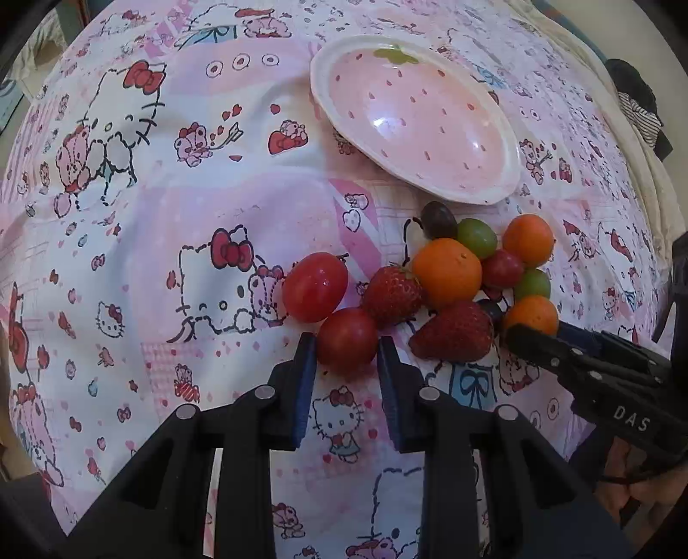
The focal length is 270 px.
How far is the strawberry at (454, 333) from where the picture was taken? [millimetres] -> 123 millimetres, roughly.
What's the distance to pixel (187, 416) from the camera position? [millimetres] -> It's 62 millimetres away.
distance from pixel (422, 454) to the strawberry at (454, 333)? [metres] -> My estimate is 0.069 metres.
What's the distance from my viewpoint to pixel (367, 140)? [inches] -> I'd estimate 6.8 inches.
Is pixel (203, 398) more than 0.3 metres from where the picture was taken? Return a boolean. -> false
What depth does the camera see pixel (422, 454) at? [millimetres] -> About 115 millimetres from the camera.
